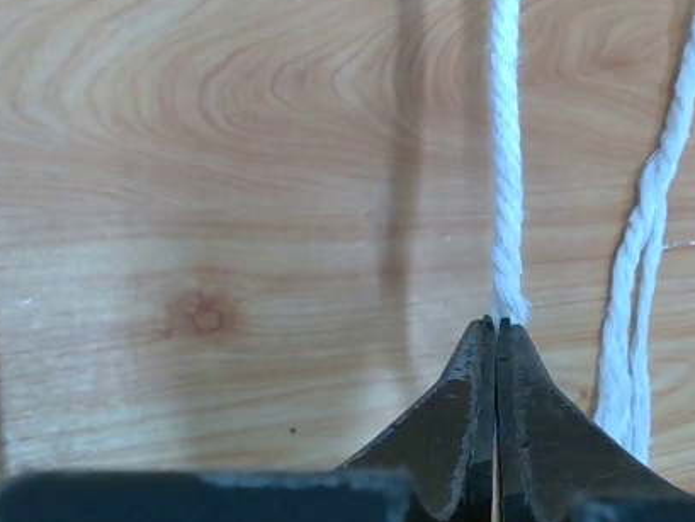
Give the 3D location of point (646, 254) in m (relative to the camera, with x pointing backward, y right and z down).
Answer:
(-0.197, 0.084, -0.002)

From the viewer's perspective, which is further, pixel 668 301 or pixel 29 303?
pixel 668 301

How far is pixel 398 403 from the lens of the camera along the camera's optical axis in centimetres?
18.3

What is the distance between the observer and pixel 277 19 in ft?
0.584

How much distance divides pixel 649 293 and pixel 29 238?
6.00 inches

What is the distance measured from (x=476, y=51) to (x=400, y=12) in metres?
0.022

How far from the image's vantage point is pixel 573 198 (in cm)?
19.3

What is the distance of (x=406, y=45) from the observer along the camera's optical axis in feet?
0.604

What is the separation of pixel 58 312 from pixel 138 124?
0.141 ft

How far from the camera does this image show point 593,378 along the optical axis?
194mm

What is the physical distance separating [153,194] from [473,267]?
77 millimetres

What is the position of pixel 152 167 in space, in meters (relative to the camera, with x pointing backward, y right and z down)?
(-0.173, -0.041, -0.020)

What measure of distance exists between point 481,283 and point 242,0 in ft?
0.290

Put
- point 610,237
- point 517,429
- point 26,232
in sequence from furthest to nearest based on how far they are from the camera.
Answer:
point 610,237, point 26,232, point 517,429

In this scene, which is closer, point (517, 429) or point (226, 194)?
point (517, 429)

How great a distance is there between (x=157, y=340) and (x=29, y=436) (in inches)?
1.20

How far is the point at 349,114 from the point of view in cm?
18.1

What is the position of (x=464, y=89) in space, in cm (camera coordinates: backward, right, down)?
(-18.7, 3.0, -4.4)

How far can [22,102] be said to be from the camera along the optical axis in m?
0.168

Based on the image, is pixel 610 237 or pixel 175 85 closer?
pixel 175 85

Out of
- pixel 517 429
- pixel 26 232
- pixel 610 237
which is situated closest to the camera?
pixel 517 429

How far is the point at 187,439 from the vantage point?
0.174 meters

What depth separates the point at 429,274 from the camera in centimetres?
18.5
